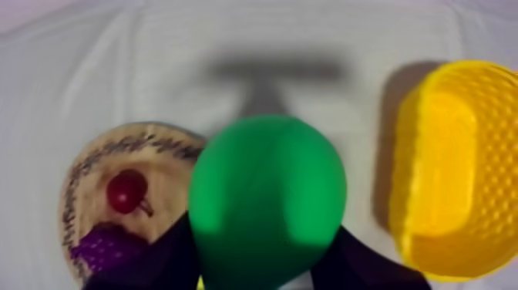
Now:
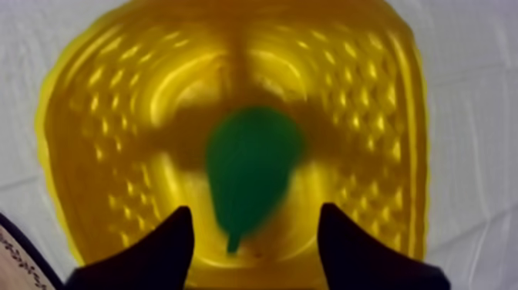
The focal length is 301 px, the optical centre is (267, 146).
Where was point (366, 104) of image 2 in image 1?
[511, 139]
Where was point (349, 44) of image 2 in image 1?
[509, 108]
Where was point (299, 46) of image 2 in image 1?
[479, 105]
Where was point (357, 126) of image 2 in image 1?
[503, 150]
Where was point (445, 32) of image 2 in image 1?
out of view
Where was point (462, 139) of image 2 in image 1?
out of view
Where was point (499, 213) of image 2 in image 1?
out of view
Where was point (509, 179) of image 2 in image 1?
out of view
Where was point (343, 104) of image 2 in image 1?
[496, 139]
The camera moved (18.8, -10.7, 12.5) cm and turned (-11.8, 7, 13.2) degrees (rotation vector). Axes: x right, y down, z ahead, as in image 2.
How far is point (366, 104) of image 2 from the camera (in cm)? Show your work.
In image 1: (511, 139)
Lens distortion: too large to triangulate
Depth ≈ 17.3 cm
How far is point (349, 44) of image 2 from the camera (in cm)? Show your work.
In image 1: (509, 108)
Lens distortion: too large to triangulate
Depth ≈ 16.2 cm
